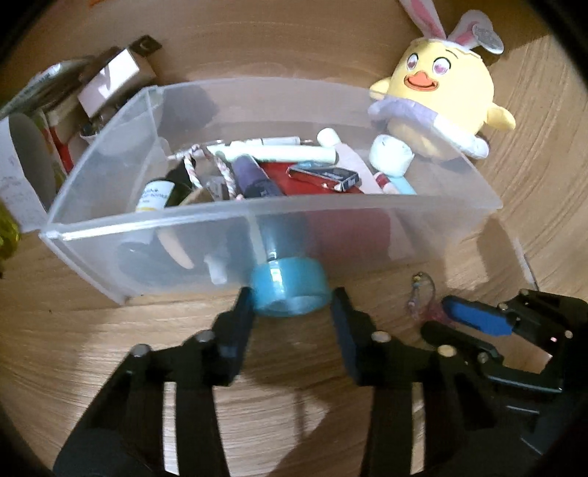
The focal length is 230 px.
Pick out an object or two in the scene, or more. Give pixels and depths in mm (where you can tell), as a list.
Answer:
- yellow chick plush (437, 95): 173 mm
- blue tape roll (290, 290): 99 mm
- clear plastic bin (330, 216)

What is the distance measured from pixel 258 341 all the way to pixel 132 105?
18.5 centimetres

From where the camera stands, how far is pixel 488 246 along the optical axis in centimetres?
18.2

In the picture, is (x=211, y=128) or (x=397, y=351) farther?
(x=211, y=128)

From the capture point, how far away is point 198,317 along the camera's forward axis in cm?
11.6

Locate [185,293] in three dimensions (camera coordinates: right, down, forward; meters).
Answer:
(-0.066, 0.033, 0.122)

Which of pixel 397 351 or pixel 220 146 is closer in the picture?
pixel 397 351

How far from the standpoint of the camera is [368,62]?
9.46 inches

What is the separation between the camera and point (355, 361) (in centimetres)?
6.9

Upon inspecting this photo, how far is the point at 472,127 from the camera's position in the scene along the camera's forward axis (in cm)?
17.3

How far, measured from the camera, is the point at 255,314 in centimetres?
12.2

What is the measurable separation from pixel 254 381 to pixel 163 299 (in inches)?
2.83

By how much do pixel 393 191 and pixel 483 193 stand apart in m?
0.08

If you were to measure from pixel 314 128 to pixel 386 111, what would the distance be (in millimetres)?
86

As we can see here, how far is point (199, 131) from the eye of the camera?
185 millimetres

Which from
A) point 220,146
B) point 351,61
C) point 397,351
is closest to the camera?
point 397,351

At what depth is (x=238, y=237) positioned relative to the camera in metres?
0.08

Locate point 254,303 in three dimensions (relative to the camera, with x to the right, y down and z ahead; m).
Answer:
(-0.020, 0.032, 0.106)
